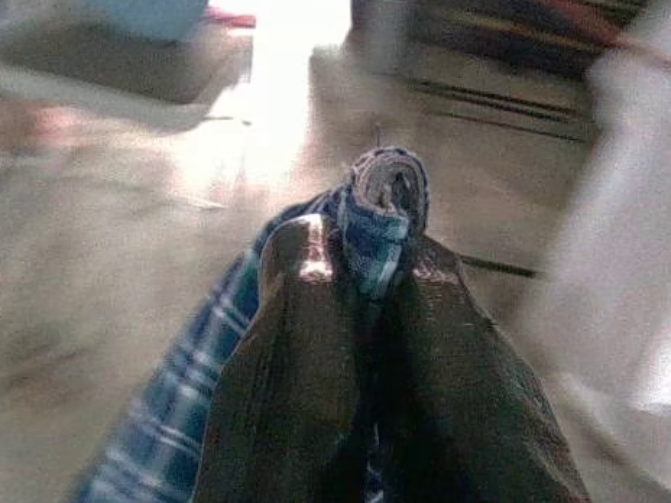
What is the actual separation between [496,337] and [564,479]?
0.65 inches

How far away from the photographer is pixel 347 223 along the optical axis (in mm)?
77

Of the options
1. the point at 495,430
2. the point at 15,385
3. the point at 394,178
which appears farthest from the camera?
the point at 15,385

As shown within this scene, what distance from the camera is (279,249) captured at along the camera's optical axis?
78 millimetres

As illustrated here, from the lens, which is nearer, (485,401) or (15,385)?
(485,401)

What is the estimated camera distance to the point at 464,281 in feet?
0.247

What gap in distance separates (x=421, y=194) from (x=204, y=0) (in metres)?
0.917

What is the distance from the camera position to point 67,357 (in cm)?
92.2

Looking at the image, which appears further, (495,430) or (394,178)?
(394,178)

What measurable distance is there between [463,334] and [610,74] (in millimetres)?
983

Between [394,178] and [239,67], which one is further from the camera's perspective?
[239,67]

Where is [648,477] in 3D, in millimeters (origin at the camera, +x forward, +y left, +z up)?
(947, -482, -348)

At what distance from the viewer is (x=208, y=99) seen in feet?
2.687

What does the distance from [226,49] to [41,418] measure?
620 mm

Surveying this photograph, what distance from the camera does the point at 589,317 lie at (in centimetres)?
99.7

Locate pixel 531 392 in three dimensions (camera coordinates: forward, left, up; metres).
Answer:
(0.066, -0.021, -0.015)

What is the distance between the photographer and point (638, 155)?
34.49 inches

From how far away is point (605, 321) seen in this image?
95.8 cm

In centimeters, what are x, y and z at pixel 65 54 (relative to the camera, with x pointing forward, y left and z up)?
(82.2, 38.8, 28.4)

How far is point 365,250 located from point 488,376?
0.85 inches

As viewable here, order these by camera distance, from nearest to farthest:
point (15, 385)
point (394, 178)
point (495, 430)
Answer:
1. point (495, 430)
2. point (394, 178)
3. point (15, 385)

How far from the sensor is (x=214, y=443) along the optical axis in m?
0.063

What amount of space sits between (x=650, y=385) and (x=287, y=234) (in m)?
0.867
